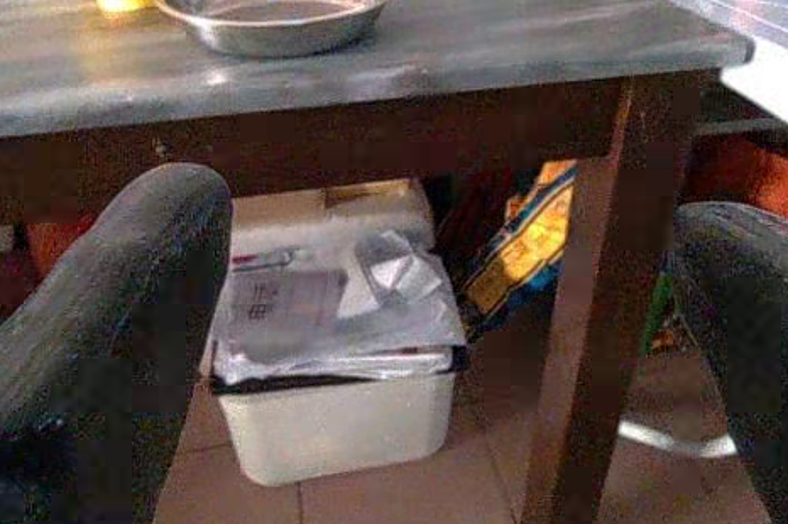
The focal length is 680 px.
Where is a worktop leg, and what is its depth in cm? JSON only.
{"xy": [626, 190], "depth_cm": 53.7}
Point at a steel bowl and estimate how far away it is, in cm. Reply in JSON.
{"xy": [269, 7], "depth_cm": 51.3}
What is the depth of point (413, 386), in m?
0.896
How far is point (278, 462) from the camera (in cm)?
94.8
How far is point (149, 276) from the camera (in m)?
0.072
